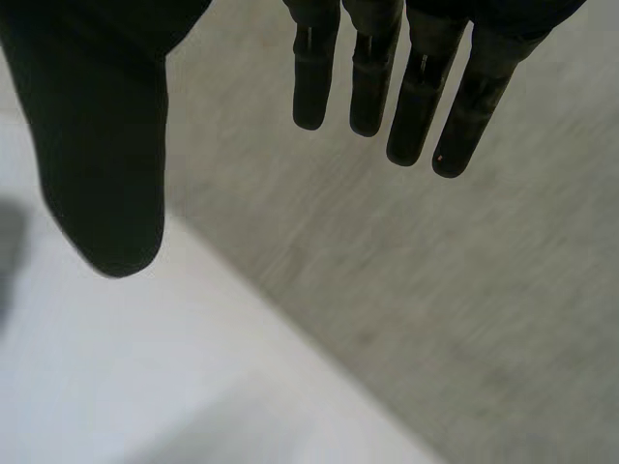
How far off is the spot at (348, 76) from whoever took this picture? Give it in cm.
65.4 centimetres
Need depth of the spot at (191, 196) from the camera. Give it in cm.
77.5 centimetres
Give me the range from the camera to the spot at (505, 443). Give it in cm.
56.0 centimetres
Can you tell me whether the spot at (215, 364) or the spot at (373, 267) is closer to the camera?
the spot at (215, 364)
In the actual world, the spot at (505, 443) is how far from the spot at (348, 76)? Give it in cm.
62.9 centimetres
Can you tell how far the spot at (556, 281) is from the camera? Give it in cm.
53.9 centimetres
